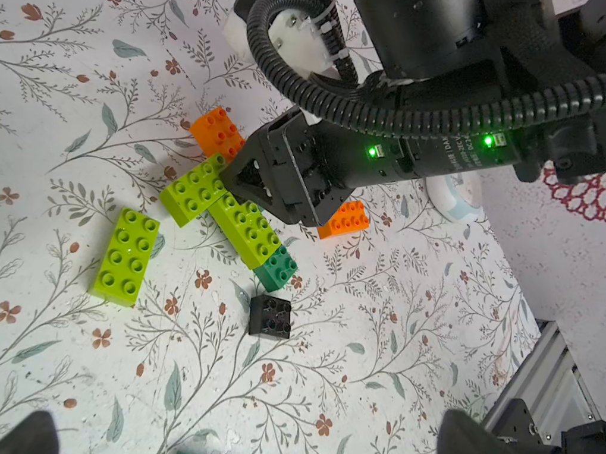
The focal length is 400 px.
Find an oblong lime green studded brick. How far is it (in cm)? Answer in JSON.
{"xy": [116, 286], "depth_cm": 28.8}
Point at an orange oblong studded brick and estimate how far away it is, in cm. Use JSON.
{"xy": [350, 221], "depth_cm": 44.5}
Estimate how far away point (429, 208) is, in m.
0.584
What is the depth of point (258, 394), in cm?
34.1
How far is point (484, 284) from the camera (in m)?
0.600
